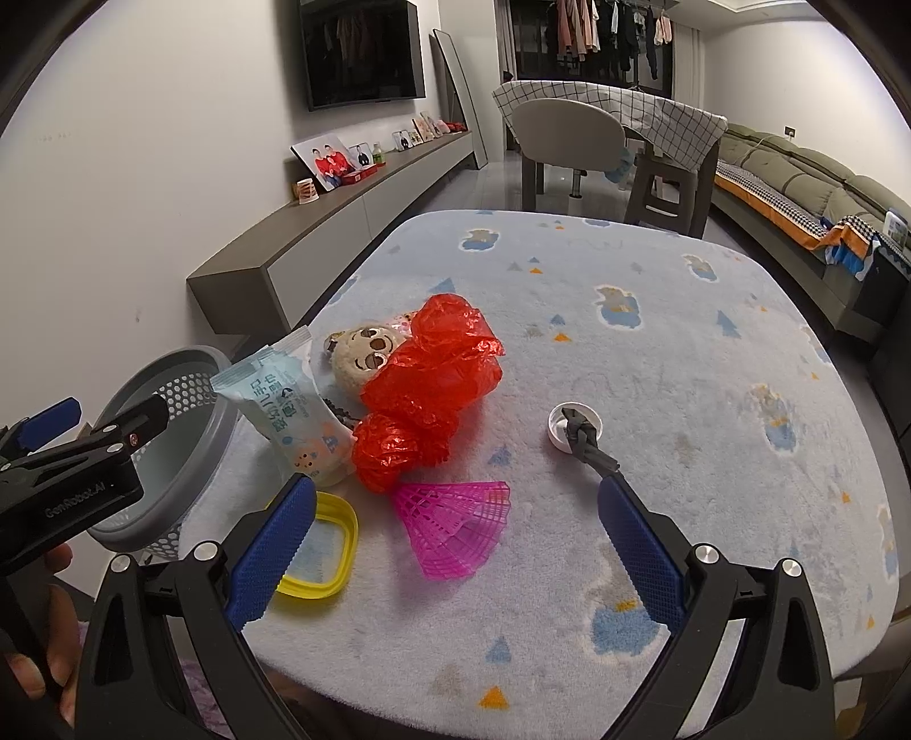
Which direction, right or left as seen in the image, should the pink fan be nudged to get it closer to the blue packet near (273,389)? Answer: left
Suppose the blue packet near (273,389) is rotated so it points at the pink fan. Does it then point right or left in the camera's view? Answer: right
